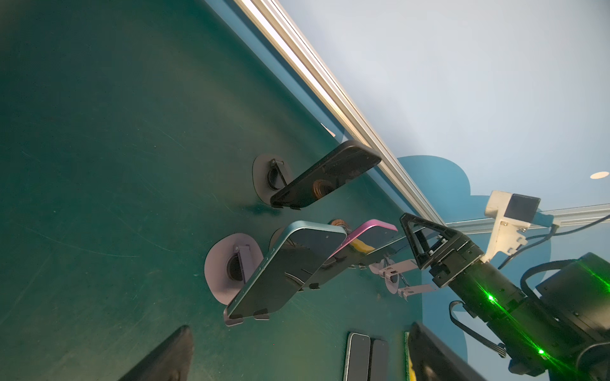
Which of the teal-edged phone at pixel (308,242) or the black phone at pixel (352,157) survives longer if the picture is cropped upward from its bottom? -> The black phone
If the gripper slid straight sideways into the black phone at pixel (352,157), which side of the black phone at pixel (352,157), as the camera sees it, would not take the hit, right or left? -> Right
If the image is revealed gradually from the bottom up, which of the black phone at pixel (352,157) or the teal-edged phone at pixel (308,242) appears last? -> The black phone
